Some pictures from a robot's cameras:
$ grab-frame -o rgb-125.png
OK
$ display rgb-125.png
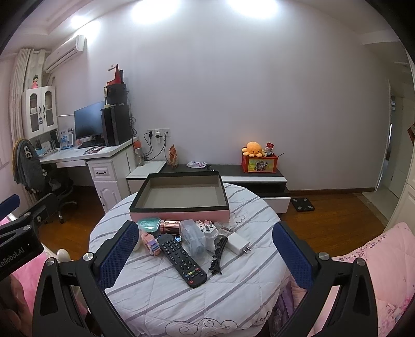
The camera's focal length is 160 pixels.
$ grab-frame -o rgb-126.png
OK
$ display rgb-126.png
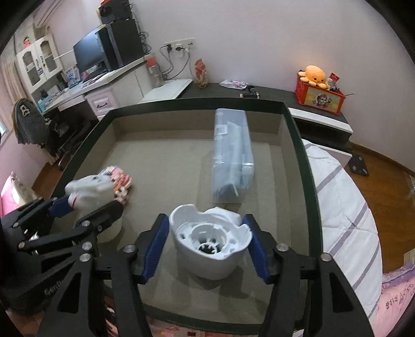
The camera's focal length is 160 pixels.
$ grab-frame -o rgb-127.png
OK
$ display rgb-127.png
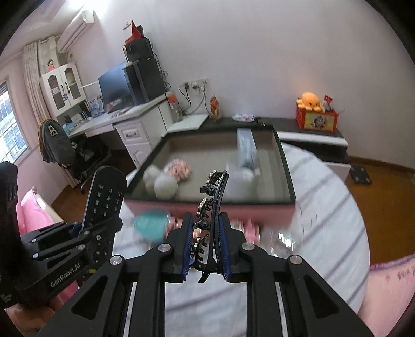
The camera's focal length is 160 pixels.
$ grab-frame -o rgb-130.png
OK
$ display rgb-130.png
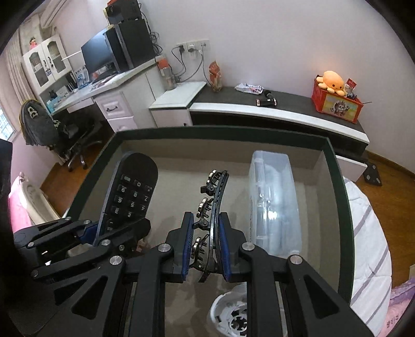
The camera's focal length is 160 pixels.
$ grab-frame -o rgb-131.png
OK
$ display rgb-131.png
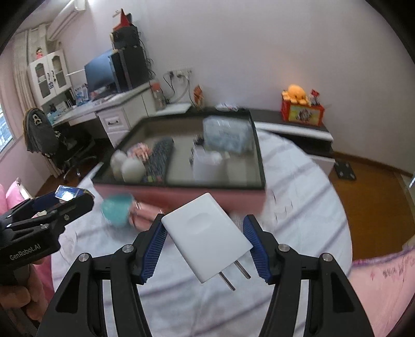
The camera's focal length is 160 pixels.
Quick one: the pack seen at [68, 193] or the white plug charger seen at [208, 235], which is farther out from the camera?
The pack.

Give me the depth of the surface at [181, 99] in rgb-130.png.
962 mm.

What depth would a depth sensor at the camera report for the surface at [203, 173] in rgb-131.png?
233 mm.

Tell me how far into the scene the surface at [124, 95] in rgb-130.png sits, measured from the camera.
773 mm.

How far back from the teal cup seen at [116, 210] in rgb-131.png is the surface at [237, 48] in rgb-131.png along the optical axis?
710 mm.

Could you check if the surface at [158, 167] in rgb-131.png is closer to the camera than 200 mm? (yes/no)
No.

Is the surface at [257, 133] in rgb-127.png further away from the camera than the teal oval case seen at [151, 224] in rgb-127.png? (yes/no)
Yes.

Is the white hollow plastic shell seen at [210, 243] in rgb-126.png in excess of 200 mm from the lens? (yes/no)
No.

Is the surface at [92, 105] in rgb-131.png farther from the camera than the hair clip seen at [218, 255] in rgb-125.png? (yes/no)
Yes.

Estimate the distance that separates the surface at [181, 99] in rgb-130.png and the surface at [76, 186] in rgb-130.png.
1409 mm.

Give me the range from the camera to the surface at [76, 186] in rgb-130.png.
1312 mm.

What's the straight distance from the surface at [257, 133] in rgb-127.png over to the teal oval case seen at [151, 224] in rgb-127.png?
310 mm.

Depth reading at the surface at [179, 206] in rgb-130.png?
180 mm.

